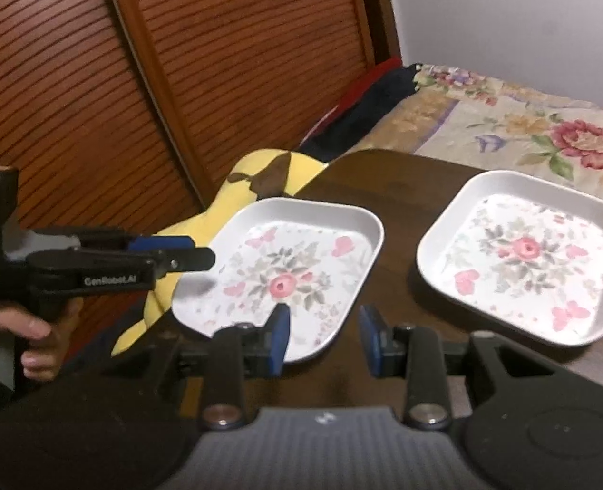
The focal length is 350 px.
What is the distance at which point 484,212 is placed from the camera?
270 mm

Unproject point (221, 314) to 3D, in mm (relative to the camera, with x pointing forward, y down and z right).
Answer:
(275, 56, -65)

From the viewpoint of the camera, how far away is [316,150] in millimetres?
879

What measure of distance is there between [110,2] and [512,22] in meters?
1.83

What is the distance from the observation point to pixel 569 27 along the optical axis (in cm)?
109.9

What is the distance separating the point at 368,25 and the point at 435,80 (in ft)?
0.99

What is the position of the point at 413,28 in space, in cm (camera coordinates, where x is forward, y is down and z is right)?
(177.9, -132.1, 66.7)

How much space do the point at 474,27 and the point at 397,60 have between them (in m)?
0.94

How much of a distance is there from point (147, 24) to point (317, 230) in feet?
1.90

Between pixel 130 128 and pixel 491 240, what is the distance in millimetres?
689

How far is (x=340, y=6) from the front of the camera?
87.2cm

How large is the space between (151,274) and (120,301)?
56.9 cm

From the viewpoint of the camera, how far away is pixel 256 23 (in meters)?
0.72

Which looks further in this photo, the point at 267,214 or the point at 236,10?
the point at 236,10

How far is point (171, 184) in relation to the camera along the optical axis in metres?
0.76

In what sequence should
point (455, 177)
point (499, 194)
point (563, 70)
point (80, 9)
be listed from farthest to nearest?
point (563, 70) > point (80, 9) > point (455, 177) > point (499, 194)

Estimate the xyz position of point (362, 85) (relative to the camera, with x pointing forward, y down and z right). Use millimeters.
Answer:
(998, -493, 182)

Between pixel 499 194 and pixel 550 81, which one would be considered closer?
pixel 499 194

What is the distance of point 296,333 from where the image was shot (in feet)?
0.80

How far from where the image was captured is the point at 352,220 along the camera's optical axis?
0.30 m

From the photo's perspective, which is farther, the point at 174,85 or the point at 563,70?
the point at 563,70

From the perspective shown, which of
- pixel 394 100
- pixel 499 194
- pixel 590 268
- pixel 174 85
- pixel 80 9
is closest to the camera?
pixel 590 268

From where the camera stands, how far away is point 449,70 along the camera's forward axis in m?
1.09
